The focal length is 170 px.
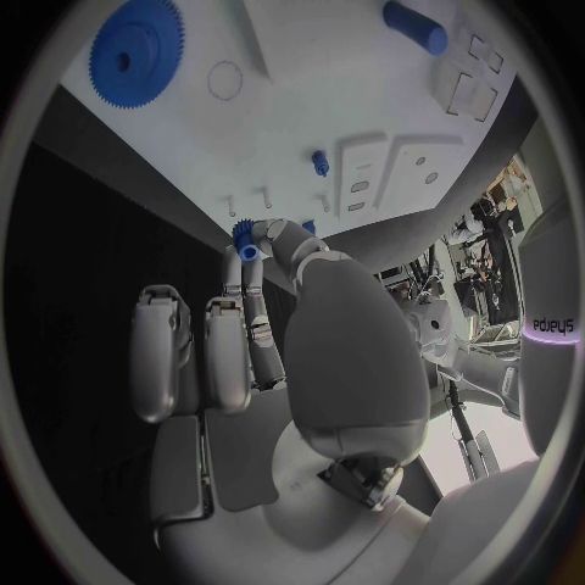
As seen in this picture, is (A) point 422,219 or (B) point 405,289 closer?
(A) point 422,219

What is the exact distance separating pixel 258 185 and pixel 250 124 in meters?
0.06

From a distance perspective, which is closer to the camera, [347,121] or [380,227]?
[347,121]

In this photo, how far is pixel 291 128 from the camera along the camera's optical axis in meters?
0.11

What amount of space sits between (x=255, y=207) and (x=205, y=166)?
7.6 cm

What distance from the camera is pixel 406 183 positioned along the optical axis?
0.17 m

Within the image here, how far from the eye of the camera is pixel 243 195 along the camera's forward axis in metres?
0.16

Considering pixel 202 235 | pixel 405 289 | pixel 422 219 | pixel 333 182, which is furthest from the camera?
pixel 405 289

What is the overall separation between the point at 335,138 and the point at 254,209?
0.369ft

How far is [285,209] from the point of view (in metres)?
0.20

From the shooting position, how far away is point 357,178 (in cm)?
16.1

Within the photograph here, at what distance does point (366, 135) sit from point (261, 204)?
0.426 ft

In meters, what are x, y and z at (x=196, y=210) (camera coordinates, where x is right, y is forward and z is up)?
(-0.107, 0.165, 0.077)

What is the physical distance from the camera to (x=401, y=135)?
115mm

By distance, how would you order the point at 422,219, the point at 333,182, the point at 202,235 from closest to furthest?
the point at 333,182 → the point at 202,235 → the point at 422,219

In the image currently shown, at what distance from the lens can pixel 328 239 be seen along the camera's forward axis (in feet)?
1.03

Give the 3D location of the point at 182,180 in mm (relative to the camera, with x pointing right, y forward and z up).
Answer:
(-100, 121, 84)

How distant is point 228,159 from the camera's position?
120mm

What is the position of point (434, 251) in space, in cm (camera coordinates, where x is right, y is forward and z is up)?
(75.1, 63.2, 16.8)

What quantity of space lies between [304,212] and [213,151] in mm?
136

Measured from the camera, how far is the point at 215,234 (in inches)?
8.44

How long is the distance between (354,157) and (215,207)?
15.5cm

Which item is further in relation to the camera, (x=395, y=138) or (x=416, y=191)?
(x=416, y=191)
